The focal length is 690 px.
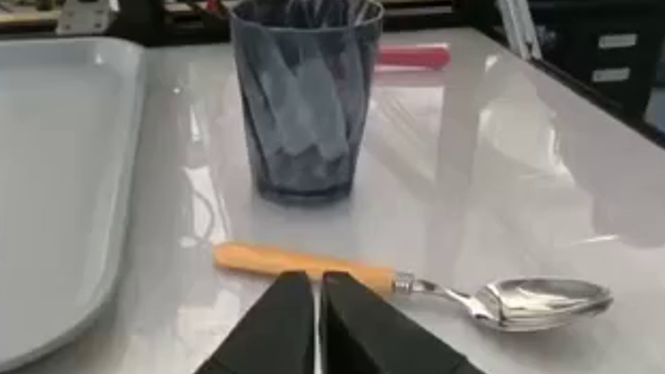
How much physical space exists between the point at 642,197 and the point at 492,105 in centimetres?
11.6

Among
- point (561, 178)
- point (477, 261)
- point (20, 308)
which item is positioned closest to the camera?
point (20, 308)

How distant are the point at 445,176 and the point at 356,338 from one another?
326 mm

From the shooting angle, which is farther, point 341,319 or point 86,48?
point 86,48

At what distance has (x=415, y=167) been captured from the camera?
0.406 metres

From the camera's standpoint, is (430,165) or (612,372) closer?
(612,372)

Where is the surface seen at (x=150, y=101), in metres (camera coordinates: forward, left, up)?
(0.452, 0.122, 0.057)

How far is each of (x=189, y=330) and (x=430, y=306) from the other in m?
0.106

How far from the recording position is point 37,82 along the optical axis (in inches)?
18.58

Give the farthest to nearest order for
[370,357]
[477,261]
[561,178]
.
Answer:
[561,178] → [477,261] → [370,357]

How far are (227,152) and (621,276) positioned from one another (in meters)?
0.215

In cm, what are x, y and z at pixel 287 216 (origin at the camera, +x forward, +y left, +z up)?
(36.0, 2.4, -1.6)

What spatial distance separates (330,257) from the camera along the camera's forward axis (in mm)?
334

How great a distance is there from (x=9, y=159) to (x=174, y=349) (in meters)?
0.182

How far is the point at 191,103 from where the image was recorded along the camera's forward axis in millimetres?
452

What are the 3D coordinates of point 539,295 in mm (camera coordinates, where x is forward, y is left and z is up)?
(302, -86, -46)

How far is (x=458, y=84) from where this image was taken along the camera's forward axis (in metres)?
0.499

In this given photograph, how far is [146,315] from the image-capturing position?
296 mm

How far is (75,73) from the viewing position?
488mm

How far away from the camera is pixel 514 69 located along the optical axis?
52.6 cm

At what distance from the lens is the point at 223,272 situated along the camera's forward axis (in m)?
0.322

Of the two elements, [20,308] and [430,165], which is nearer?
[20,308]
